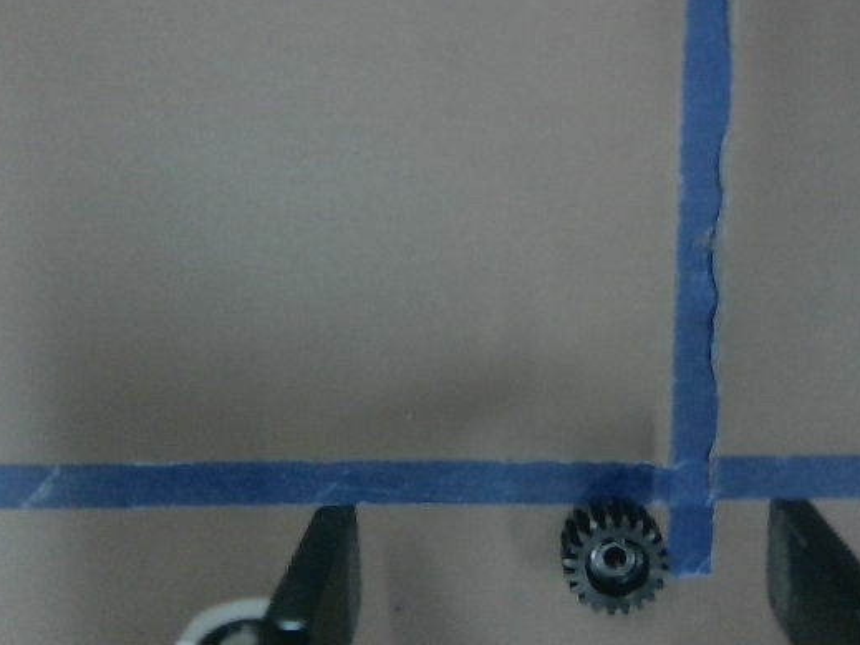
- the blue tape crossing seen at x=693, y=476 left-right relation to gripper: right
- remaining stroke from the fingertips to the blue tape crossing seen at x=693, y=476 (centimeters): 0.7
